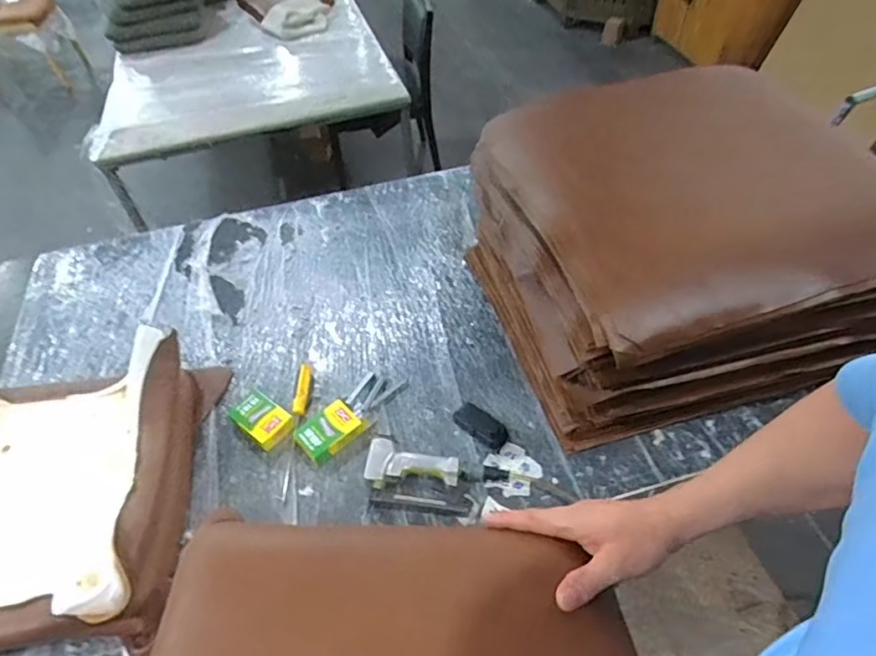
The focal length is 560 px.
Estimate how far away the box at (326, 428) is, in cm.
107.4
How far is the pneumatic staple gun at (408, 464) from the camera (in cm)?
100.5
